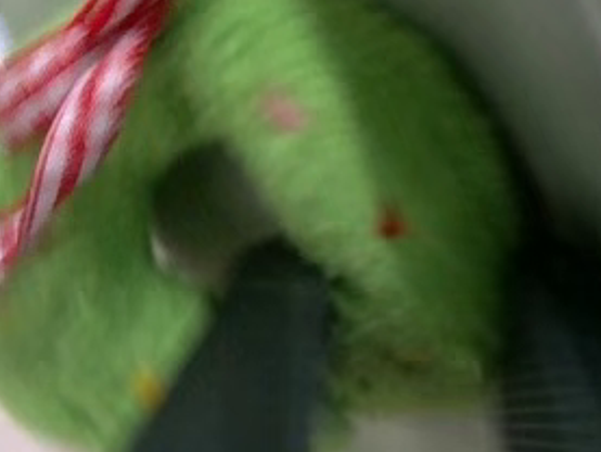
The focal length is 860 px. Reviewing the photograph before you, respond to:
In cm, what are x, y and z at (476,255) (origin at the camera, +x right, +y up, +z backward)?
(1.6, -0.3, -7.8)

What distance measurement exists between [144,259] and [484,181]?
3.5 centimetres

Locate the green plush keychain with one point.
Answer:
[250,211]

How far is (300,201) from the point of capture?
2.97 inches

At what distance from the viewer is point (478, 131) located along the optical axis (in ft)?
0.26

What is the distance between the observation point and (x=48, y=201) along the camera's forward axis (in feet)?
0.26

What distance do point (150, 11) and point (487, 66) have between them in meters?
0.03

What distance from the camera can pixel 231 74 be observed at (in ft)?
0.25

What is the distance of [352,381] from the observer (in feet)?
0.28

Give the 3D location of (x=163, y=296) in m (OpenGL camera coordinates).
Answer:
(-0.014, -0.007, -0.089)

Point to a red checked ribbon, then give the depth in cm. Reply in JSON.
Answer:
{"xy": [66, 109], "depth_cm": 7.7}

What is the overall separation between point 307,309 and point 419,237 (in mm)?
12

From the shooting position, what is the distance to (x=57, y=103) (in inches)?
3.11

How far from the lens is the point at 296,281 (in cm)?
8.0

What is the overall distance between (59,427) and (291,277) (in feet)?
0.11

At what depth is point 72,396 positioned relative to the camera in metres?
0.09
